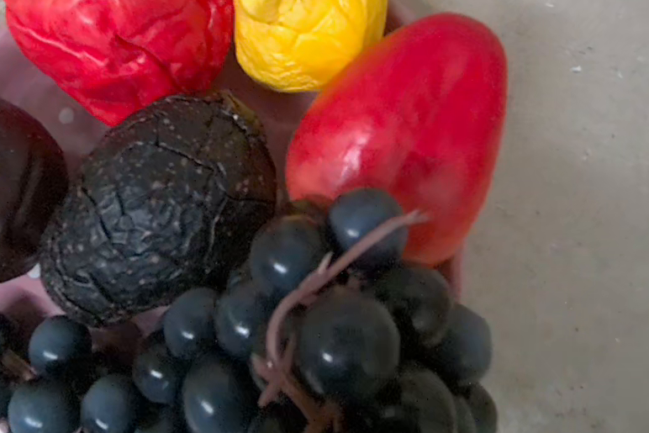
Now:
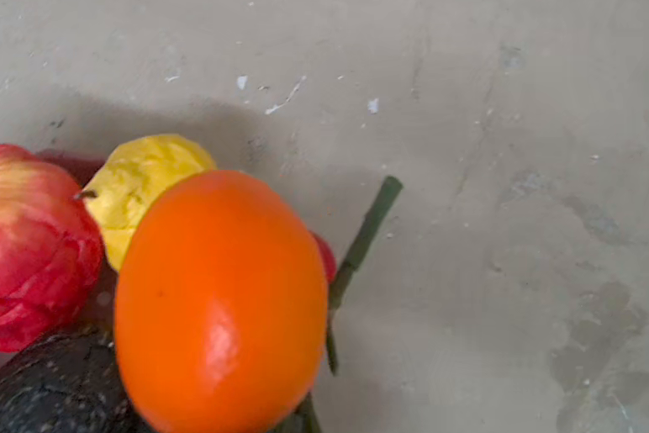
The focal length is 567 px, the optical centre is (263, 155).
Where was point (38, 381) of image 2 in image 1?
[151, 136]
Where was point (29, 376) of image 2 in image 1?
[141, 130]
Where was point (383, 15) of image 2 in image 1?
out of view
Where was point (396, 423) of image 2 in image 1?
[562, 287]
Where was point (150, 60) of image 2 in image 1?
out of view
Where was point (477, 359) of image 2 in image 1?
out of view
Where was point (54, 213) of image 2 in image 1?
out of view
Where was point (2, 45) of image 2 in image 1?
out of view
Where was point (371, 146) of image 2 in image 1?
out of view
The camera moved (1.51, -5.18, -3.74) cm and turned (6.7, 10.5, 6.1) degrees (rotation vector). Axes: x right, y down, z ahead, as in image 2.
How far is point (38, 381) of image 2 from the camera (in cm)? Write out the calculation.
Match in image 1: (151, 136)
Lens distortion: small, but non-square pixels can throw off triangulation
Depth by eye: about 18.9 cm
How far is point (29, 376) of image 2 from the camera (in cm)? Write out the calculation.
Match in image 1: (141, 130)
Lens distortion: small, but non-square pixels can throw off triangulation
Depth by eye: about 19.0 cm
